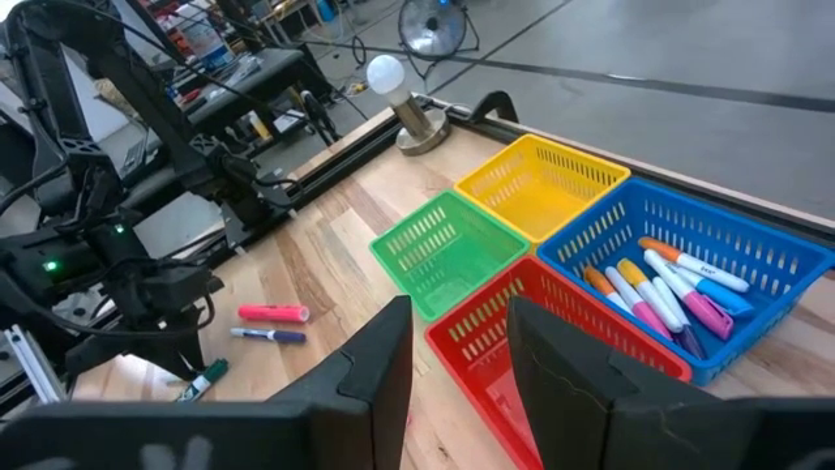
If this photo were flipped top-to-bottom, on which side would the blue basket at [778, 261] appear, left or right?
=> right
Looking at this photo's reflection in a mirror, which side of the picture is the blue basket at [778, 261] on, right or left?
=> left
